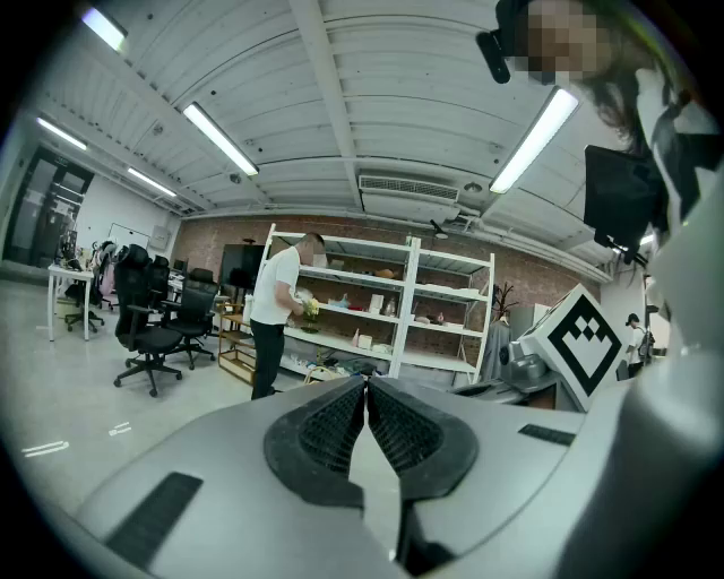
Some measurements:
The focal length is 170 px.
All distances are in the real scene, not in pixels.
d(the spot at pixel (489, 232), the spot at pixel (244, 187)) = 163 in.
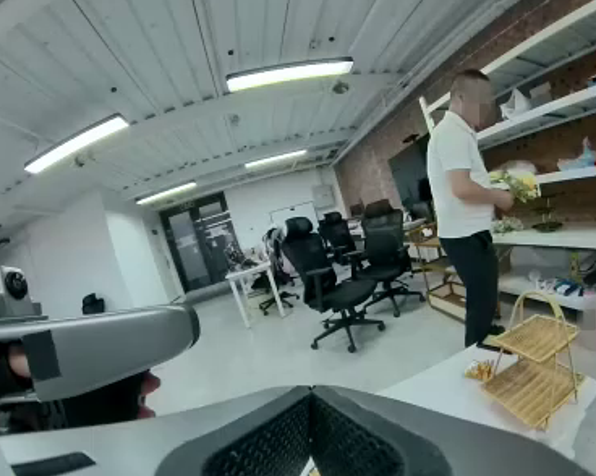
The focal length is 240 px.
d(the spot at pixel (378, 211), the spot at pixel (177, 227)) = 179 in.
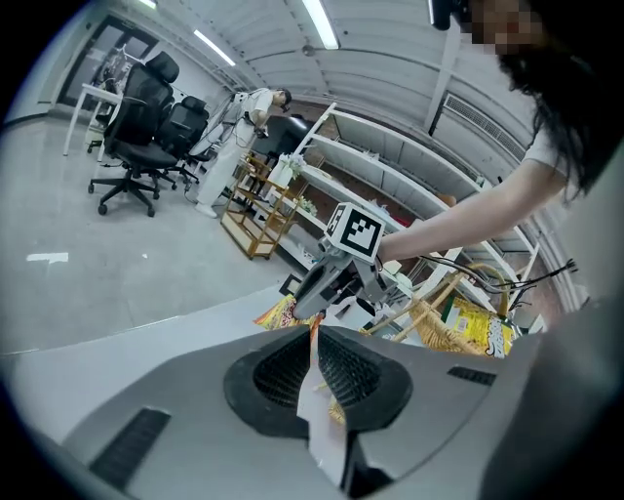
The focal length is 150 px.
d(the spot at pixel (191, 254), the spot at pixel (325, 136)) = 100 in.
